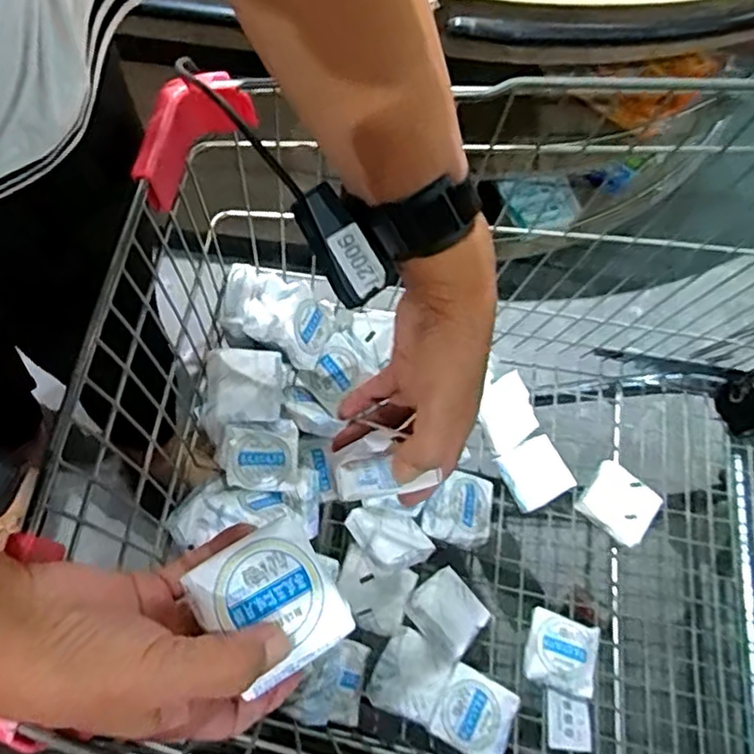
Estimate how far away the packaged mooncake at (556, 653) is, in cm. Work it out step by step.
Opposite edges: (569, 618), (553, 689)
Actual span ≈ 6.7 cm
Span in the image = sqrt((569 - 553)^2 + (689 - 618)^2) = 73 px
Focal length ≈ 680 px
Depth = focal length * actual span / span in the image = 680 * 6.7 / 73 = 62.4 cm
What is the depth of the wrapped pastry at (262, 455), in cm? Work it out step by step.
Opposite edges: (216, 455), (298, 455)
Actual span ≈ 7.4 cm
Span in the image = 298 - 216 = 82 px
Depth = focal length * actual span / span in the image = 680 * 7.4 / 82 = 61.4 cm
